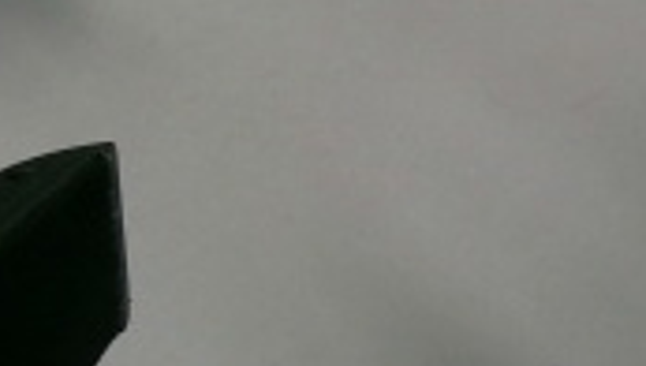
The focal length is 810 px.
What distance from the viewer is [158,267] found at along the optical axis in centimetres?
21.9

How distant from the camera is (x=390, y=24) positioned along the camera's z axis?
23.7 centimetres

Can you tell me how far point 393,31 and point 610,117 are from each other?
0.238 ft

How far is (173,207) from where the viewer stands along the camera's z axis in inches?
9.02

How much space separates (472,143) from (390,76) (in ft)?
0.119

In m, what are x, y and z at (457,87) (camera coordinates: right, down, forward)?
(0.036, -0.025, 0.213)

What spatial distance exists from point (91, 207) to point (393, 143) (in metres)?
0.129

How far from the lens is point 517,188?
189mm

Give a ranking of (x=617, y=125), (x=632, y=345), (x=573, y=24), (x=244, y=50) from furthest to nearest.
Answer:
(x=244, y=50) > (x=573, y=24) > (x=617, y=125) > (x=632, y=345)

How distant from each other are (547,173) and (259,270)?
7.4 cm

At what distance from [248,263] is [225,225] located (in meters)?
0.015

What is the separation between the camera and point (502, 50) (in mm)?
214

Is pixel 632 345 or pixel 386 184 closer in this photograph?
pixel 632 345

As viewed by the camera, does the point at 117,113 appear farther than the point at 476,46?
Yes

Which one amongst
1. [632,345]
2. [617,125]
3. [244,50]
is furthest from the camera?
[244,50]

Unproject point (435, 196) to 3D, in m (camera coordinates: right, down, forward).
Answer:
(0.028, 0.003, 0.197)

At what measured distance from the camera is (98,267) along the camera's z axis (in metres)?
0.092

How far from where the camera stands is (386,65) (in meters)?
0.228

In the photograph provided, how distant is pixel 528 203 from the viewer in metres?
0.185

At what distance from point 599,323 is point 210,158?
0.118 meters

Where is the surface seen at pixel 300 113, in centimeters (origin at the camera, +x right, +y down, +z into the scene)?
(-0.6, -2.0, 23.0)

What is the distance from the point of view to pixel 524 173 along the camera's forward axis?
0.190m
